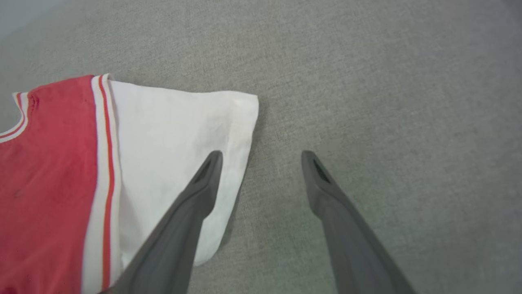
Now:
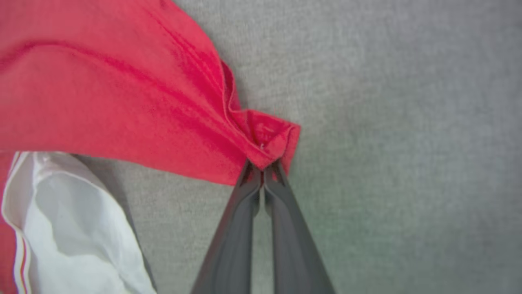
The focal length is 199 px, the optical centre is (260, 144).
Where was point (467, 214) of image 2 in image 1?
out of view
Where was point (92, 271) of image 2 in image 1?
out of view
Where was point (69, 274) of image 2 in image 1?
out of view
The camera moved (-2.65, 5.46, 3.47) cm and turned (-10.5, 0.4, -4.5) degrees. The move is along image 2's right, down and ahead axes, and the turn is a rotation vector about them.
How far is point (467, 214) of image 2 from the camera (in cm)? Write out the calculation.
Same point in image 1: out of view, so can't triangulate
Estimated depth: about 9.6 cm
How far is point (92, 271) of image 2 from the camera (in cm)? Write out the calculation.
Same point in image 1: out of view, so can't triangulate
Estimated depth: about 13.2 cm
